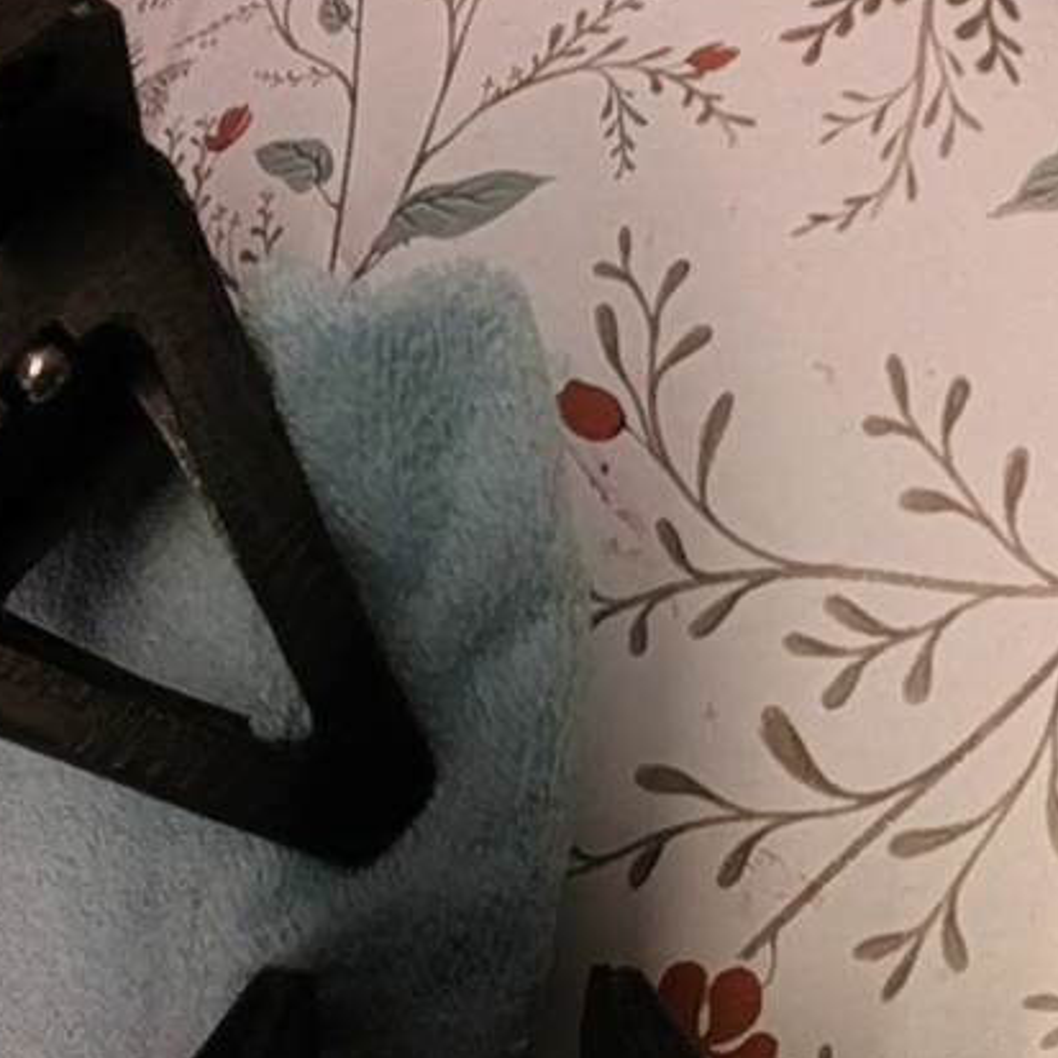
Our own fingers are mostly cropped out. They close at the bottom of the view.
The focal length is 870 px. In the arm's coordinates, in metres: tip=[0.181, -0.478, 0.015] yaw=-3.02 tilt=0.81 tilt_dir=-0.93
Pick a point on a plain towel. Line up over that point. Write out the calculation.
Plain towel: pixel (429, 477)
Going straight down, the gripper lands at: (470, 998)
Gap right in the picture ~ -0.003 m
Gap up in the picture ~ 0.066 m
Picture right, in the arm's axes = (cos(yaw), sin(yaw)) = (cos(-3.02), sin(-3.02)) = (-0.993, -0.121)
Picture up, in the arm's axes = (-sin(yaw), cos(yaw)) = (0.121, -0.993)
Move = gap right * picture right + gap up * picture up = -0.003 * (-0.993, -0.121) + 0.066 * (0.121, -0.993) = (0.011, -0.065) m
Goal = tip + move = (0.181, -0.478) + (0.011, -0.065) = (0.192, -0.543) m
Length of the move = sqrt(0.011**2 + (-0.065)**2) = 0.066 m
Lined up already (within 0.02 m)? 0.066 >= 0.02, so no
